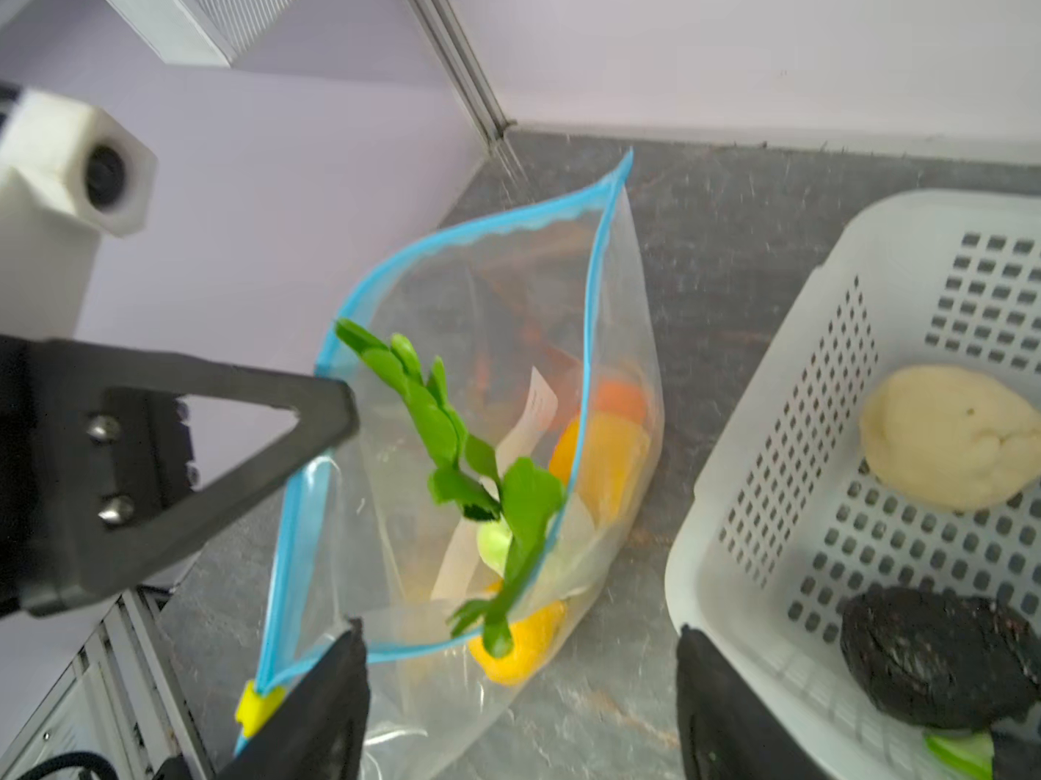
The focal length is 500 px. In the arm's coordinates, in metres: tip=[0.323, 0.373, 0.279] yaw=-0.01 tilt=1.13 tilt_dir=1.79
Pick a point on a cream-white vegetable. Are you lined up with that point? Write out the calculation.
Cream-white vegetable: pixel (960, 442)
Going straight down, the gripper lands at: (713, 715)
Gap right in the image ≈ 0.148 m
Gap up in the image ≈ 0.099 m
Image right, in the arm's axes = (cos(yaw), sin(yaw)) = (cos(-0.01), sin(-0.01)) = (1.000, -0.010)
Image up, in the arm's axes = (-sin(yaw), cos(yaw)) = (0.010, 1.000)
Move = gap right × image right + gap up × image up = 0.148 × (1.000, -0.010) + 0.099 × (0.010, 1.000) = (0.149, 0.098) m
Target = tip + move = (0.323, 0.373) + (0.149, 0.098) = (0.472, 0.471) m
Length of the move = √(0.149² + 0.098²) = 0.178 m
Lined up (within 0.02 m)? 0.178 ≥ 0.02, so no
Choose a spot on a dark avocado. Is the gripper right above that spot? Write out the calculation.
Dark avocado: pixel (945, 657)
Going straight down, the gripper lands at: (713, 715)
Gap right in the image ≈ 0.109 m
Gap up in the image ≈ 0.015 m
Image right, in the arm's axes = (cos(yaw), sin(yaw)) = (cos(-0.01), sin(-0.01)) = (1.000, -0.010)
Image up, in the arm's axes = (-sin(yaw), cos(yaw)) = (0.010, 1.000)
Move = gap right × image right + gap up × image up = 0.109 × (1.000, -0.010) + 0.015 × (0.010, 1.000) = (0.109, 0.014) m
Target = tip + move = (0.323, 0.373) + (0.109, 0.014) = (0.432, 0.387) m
Length of the move = √(0.109² + 0.014²) = 0.110 m
Lined up (within 0.02 m)? 0.110 ≥ 0.02, so no
